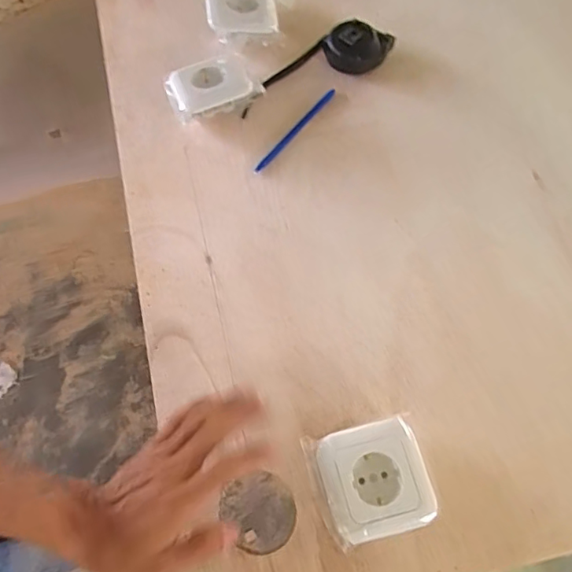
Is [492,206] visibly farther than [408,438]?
Yes

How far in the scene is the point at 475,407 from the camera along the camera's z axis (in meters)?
0.502

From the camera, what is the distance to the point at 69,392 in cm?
130.0

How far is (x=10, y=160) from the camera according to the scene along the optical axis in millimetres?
1161

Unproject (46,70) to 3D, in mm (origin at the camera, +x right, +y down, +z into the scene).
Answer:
(-455, -409, 980)

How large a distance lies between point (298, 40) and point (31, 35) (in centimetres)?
57.3

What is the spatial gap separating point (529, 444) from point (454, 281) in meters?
0.157

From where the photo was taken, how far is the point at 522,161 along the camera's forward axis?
0.580 metres

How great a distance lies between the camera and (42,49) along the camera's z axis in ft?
3.093

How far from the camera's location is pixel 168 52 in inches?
24.70

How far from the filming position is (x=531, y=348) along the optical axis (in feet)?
1.717

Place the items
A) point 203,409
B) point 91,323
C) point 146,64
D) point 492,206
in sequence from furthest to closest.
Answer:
point 91,323, point 146,64, point 492,206, point 203,409

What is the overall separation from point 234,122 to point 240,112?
0.51 inches

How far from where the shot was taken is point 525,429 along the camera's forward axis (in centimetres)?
49.8

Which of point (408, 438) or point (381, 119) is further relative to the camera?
point (381, 119)

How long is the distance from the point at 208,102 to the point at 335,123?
5.55 inches

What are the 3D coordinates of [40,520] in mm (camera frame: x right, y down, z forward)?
(-180, 171, 393)

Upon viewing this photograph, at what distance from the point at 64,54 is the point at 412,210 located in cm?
75.8

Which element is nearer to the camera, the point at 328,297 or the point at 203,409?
the point at 203,409

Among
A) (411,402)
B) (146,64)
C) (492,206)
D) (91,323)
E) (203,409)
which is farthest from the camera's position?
(91,323)

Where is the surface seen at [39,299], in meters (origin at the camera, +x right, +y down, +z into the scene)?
(-0.647, 0.035, 1.384)

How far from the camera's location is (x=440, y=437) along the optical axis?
49.2 cm

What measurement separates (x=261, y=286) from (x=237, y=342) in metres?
0.061
